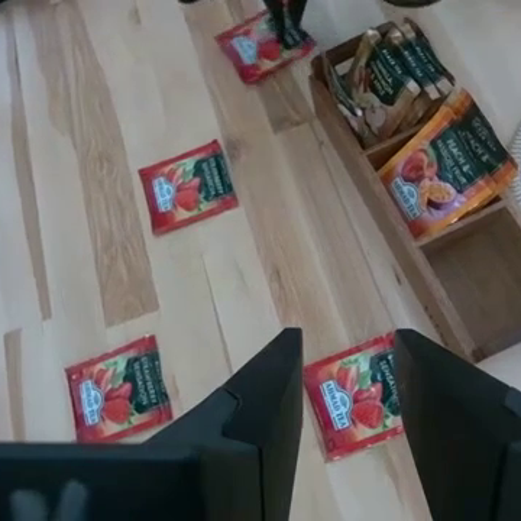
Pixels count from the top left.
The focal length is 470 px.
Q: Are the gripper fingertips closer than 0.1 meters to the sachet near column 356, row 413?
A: No.
